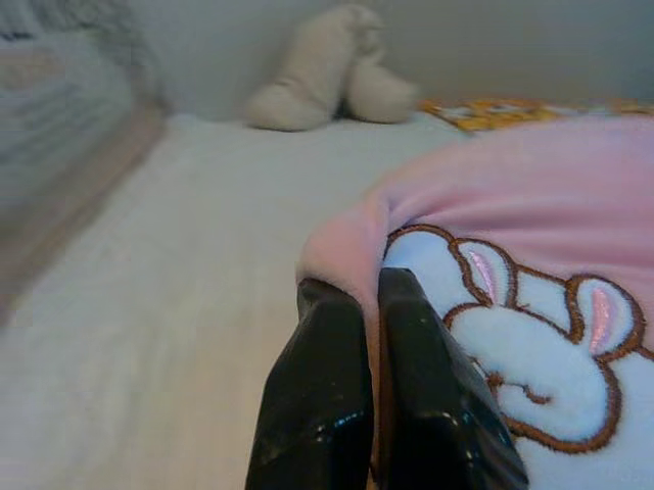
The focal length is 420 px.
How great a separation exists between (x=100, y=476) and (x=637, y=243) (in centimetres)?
32.5

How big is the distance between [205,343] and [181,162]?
56.1cm

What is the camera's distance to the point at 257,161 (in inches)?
33.69

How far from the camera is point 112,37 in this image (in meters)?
0.94

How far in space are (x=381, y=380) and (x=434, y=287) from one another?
36 millimetres

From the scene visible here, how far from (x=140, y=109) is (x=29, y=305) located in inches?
28.28

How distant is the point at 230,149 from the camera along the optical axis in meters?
0.92

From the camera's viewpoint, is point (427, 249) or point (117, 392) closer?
point (427, 249)

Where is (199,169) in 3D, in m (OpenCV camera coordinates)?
(-0.257, -0.152, 0.822)

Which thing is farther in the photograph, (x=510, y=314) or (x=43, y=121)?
(x=43, y=121)

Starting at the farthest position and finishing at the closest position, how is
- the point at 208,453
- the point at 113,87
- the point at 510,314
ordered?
the point at 113,87 > the point at 208,453 > the point at 510,314

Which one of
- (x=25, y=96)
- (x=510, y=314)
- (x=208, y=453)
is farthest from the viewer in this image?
(x=25, y=96)

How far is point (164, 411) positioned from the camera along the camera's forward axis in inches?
12.69

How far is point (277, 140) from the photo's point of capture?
961 millimetres

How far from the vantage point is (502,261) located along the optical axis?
0.11 metres

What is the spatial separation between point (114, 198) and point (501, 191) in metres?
0.70

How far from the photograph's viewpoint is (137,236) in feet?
1.89

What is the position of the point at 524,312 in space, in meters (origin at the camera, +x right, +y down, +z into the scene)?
(0.047, 0.016, 0.100)

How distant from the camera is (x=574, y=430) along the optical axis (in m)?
0.08

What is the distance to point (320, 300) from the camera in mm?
78

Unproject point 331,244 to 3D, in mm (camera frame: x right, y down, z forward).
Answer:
(0, -1, 97)

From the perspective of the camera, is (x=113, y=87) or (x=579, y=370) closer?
(x=579, y=370)

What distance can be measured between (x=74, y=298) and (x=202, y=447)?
0.828 ft
